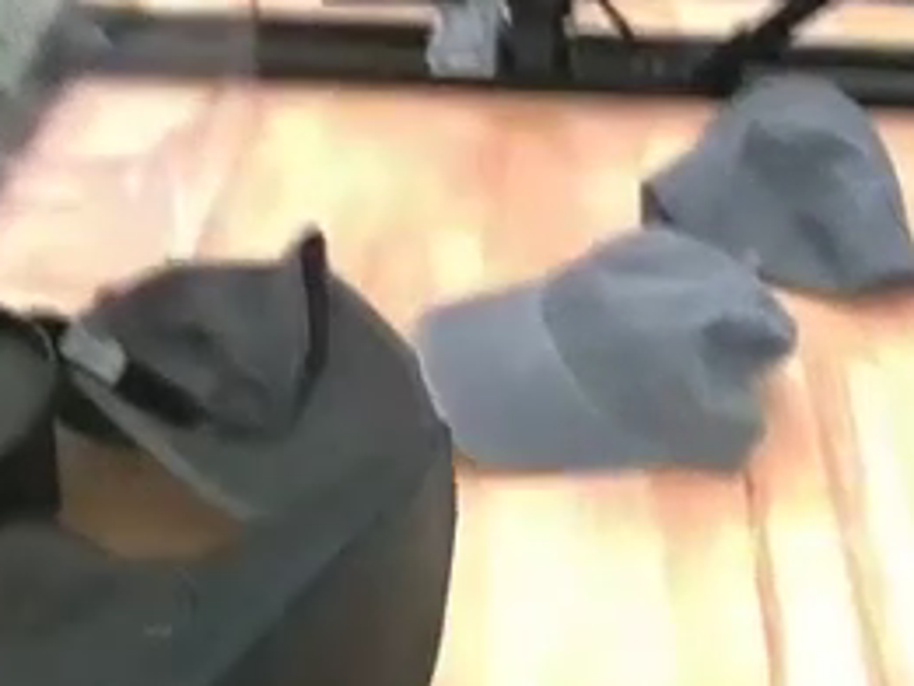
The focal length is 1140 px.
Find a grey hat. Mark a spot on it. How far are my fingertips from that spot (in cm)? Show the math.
Where the fingertips would meet: pixel (734, 454), depth ≈ 11.0 cm
Grey hat: pixel (243, 369), depth ≈ 63.8 cm
Ahead = object depth - fingertip depth = 63.8 - 11.0 = 52.8 cm
Right of the fingertips ≈ -22.7 cm
Down from the fingertips ≈ 4.5 cm
Straight-line distance = √(ahead² + right² + down²) = √(52.8² + (-22.7)² + 4.5²) = 57.6 cm
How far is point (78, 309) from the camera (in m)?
0.69
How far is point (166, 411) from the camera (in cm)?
58.8
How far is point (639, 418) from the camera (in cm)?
62.7
